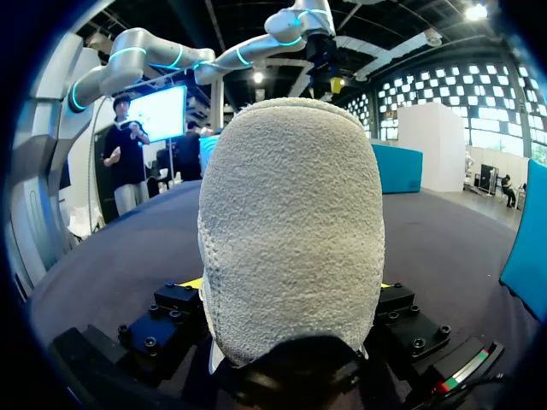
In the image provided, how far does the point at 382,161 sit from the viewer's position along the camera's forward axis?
43.4 cm

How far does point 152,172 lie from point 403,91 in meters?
7.033

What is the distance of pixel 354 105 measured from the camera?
5.915m

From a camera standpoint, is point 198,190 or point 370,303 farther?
point 198,190

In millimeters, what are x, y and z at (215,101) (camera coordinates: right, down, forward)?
(-2265, -3543, 4774)

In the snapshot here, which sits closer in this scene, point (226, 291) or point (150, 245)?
point (226, 291)

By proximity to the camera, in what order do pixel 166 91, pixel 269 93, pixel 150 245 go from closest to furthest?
1. pixel 150 245
2. pixel 166 91
3. pixel 269 93

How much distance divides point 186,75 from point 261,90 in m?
2.935

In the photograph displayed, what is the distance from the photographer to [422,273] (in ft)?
0.450

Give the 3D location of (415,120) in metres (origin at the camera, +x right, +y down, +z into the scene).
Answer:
(3.746, -2.558, 3.682)

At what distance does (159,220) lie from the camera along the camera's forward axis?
0.307m

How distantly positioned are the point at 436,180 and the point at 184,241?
5424mm

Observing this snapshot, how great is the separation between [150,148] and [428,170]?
7.111 meters

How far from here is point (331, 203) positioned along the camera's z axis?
0.052m

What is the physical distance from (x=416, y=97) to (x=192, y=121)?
7.313m

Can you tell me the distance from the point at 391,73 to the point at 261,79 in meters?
4.596

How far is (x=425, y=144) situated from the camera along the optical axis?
361.3 centimetres

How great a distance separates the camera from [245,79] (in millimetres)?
5031

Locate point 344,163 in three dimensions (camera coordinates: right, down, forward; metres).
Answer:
(0.018, -0.015, 0.053)

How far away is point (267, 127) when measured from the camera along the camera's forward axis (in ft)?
0.169

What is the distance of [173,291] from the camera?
0.232 ft

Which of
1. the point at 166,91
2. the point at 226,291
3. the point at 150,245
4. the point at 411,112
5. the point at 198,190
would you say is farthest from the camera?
the point at 411,112

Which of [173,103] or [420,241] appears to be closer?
[420,241]
